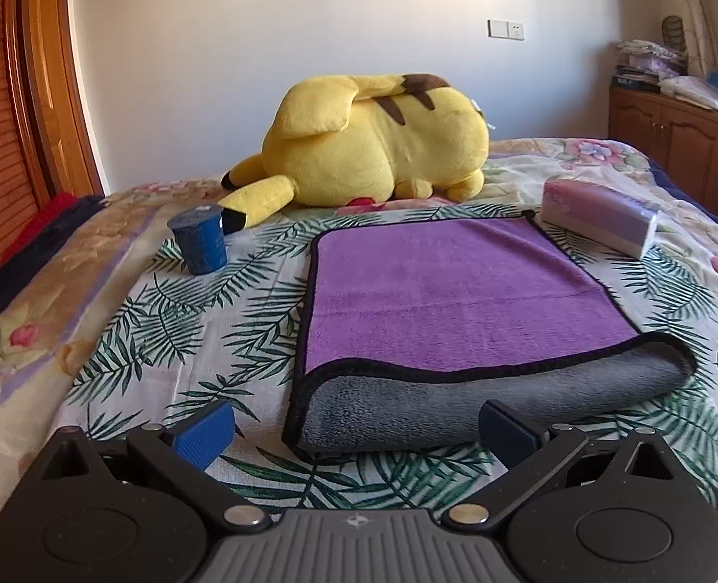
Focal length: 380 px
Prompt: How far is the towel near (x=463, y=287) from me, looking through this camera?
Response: Around 330 mm.

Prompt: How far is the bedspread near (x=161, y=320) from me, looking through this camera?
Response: Around 333 mm.

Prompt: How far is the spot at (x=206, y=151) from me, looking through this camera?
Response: Around 1478 mm.

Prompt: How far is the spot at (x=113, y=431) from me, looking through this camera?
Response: Around 217 mm.

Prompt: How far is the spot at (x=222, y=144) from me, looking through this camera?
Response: Around 1472 mm.

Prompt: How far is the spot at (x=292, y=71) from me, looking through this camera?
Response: Around 1334 mm.

